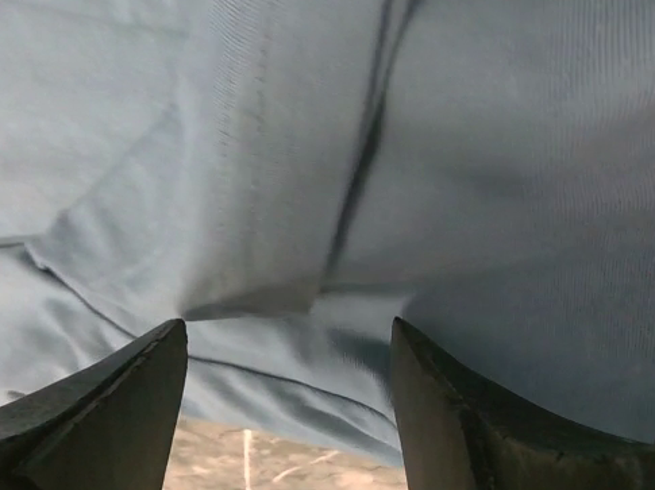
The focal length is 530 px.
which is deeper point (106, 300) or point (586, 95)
point (106, 300)
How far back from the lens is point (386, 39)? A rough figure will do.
118 mm
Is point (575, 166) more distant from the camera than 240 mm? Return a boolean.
false
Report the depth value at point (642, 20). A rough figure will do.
105 mm
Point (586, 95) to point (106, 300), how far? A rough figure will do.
153 mm
